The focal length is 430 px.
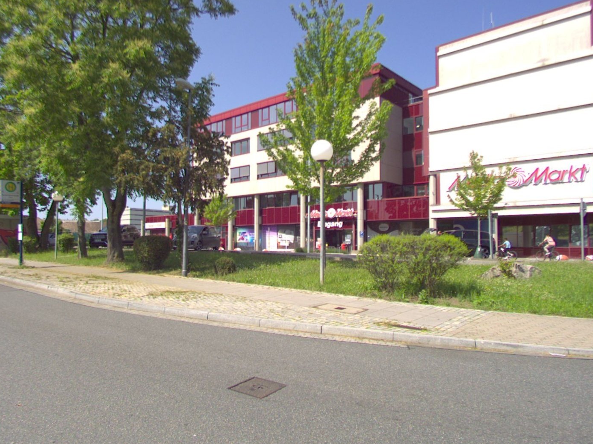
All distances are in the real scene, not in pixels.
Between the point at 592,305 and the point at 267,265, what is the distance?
876 cm

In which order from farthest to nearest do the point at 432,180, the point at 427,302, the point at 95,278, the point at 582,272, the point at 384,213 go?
the point at 384,213 > the point at 432,180 > the point at 95,278 > the point at 582,272 > the point at 427,302

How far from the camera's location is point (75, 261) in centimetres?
2040

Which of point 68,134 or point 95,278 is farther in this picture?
point 68,134

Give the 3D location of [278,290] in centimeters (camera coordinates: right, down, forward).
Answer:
(-44, 158, 1003)

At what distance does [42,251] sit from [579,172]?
38.9 m

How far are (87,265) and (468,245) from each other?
51.8 feet

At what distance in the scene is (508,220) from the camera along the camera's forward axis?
127 ft

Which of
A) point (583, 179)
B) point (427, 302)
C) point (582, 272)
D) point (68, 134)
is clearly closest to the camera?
point (427, 302)

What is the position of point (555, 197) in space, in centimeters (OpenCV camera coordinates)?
(1939, -183, 3413)

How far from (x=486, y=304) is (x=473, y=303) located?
27 cm

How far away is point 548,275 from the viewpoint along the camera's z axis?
11.0m

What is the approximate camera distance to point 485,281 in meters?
10.2

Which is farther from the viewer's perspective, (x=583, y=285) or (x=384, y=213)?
(x=384, y=213)

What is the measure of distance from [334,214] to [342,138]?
34573mm

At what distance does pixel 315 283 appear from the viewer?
10339 mm

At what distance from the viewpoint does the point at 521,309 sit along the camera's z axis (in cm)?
801

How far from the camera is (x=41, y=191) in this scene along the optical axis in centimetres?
2647

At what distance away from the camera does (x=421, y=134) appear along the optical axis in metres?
45.9

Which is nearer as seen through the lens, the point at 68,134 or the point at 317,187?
the point at 317,187

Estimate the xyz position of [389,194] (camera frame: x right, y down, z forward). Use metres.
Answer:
(9.33, -2.67, 44.34)

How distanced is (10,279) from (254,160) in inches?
1693

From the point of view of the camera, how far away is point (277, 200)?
57.7 metres
